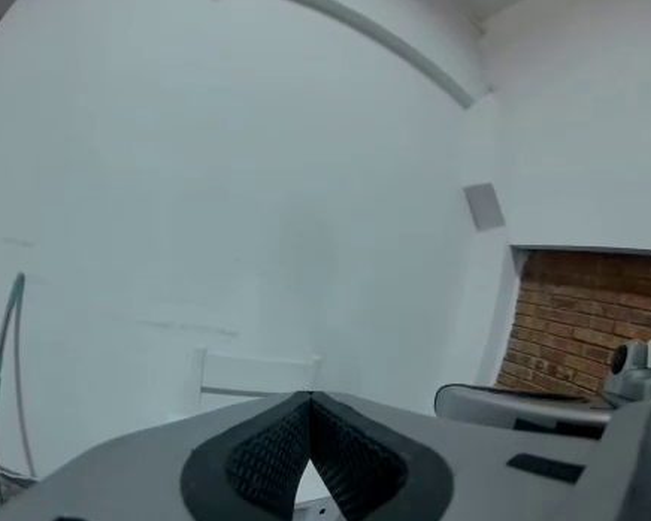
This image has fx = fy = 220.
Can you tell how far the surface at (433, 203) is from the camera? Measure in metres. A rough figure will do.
0.84 metres.

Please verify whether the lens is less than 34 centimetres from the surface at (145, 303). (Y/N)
N.

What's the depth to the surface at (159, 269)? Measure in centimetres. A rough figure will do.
48 centimetres.

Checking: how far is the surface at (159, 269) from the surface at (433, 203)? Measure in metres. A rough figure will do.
0.94 metres.

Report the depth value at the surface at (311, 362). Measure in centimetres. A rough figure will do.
62 centimetres.

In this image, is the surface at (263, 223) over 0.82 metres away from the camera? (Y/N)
N.

